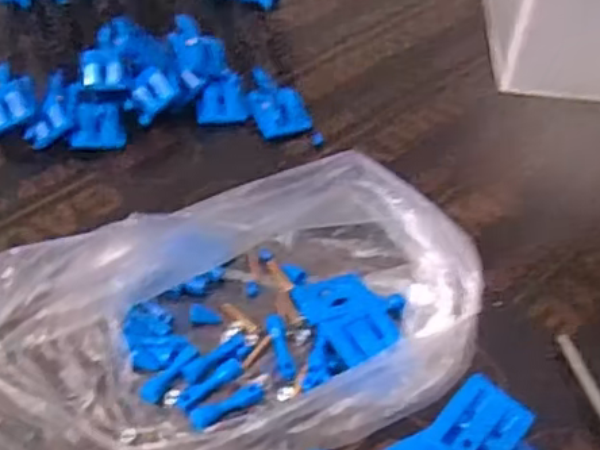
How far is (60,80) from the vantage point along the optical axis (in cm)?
55.2

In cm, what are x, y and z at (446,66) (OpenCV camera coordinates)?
(11.4, -12.3, 62.9)

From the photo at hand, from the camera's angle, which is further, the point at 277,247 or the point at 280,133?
the point at 280,133

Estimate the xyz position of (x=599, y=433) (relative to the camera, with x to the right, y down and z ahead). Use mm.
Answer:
(147, 103, 394)

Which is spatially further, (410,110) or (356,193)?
(410,110)

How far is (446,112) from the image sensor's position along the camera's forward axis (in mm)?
591

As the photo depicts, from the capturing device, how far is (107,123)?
530 mm

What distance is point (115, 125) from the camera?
0.532 metres

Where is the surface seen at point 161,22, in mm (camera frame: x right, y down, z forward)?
(-110, -160, 627)

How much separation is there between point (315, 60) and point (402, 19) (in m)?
0.093

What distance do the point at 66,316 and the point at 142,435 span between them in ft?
0.249

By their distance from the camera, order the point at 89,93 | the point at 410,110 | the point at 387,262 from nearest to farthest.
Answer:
the point at 387,262 < the point at 89,93 < the point at 410,110

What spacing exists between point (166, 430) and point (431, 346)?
0.447 feet

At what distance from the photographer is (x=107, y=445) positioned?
0.369m

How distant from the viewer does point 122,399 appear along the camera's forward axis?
1.264ft

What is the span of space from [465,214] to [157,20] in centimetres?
29.1

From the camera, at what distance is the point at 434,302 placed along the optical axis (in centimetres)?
40.8

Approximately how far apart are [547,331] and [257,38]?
338 mm

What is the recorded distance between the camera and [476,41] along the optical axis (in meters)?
0.651

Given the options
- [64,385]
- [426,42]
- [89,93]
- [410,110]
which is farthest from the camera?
[426,42]

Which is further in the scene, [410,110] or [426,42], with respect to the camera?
[426,42]

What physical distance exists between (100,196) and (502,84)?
31.6 cm

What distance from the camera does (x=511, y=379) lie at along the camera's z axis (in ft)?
1.382
